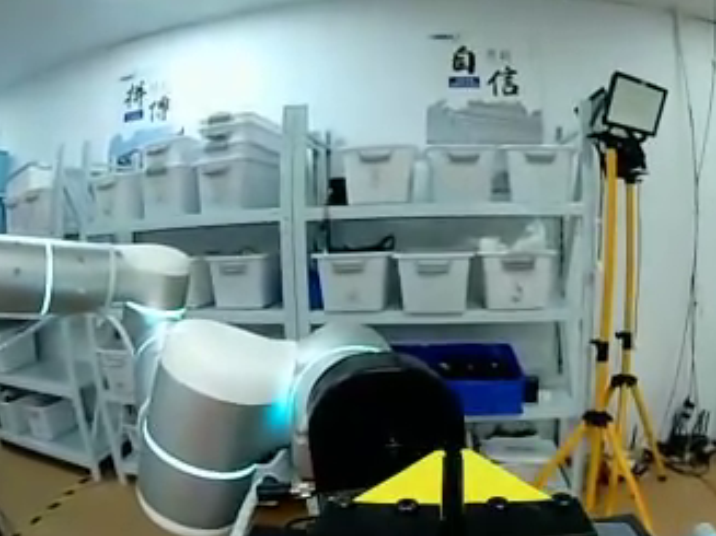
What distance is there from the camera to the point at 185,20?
8.043 ft

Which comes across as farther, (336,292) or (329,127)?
(329,127)

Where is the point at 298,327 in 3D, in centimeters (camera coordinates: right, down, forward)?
(-24.7, 23.8, 188.2)

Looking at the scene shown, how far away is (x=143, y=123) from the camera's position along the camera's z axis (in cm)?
254.4

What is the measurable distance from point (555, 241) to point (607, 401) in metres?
0.811

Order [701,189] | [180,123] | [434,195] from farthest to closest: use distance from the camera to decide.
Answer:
[180,123] → [701,189] → [434,195]

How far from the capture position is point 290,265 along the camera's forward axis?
1869 millimetres

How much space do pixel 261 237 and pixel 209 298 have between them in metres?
0.450

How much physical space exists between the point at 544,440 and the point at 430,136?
5.208 feet

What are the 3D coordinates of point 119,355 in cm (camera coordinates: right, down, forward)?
(-120.4, 40.5, 204.6)

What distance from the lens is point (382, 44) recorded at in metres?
2.281

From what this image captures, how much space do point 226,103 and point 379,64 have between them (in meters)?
0.884

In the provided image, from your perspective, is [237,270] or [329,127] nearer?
[237,270]

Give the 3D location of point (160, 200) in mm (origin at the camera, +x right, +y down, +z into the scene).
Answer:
(-921, -312, 1987)

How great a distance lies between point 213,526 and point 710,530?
0.392 meters

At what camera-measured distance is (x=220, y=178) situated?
1.908m

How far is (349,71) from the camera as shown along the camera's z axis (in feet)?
7.608

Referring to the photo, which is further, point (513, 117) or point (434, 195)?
point (513, 117)

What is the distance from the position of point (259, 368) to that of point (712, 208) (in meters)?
2.656

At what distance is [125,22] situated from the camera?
2336 millimetres

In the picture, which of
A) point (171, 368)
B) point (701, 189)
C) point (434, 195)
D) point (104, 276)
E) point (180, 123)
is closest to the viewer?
point (171, 368)

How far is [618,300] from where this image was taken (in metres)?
2.056

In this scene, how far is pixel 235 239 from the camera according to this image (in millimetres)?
2389
